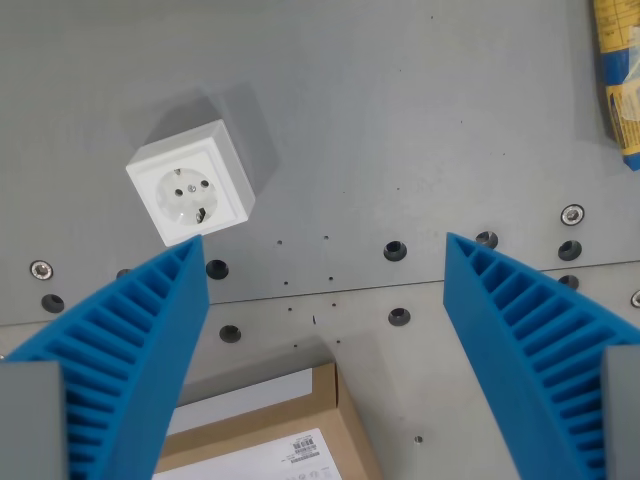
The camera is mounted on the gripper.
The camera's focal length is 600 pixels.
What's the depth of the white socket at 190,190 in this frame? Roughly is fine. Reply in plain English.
Close to 411 mm.
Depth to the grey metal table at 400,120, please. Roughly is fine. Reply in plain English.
About 423 mm from the camera.
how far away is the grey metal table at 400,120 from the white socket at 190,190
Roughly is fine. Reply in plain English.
My estimate is 153 mm.
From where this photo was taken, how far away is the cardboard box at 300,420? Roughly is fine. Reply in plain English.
Roughly 459 mm from the viewpoint.
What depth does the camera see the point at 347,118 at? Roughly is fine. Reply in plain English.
422 mm from the camera.
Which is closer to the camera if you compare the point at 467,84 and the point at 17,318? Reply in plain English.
The point at 467,84 is the nearer one.
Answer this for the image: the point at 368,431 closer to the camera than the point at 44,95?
No
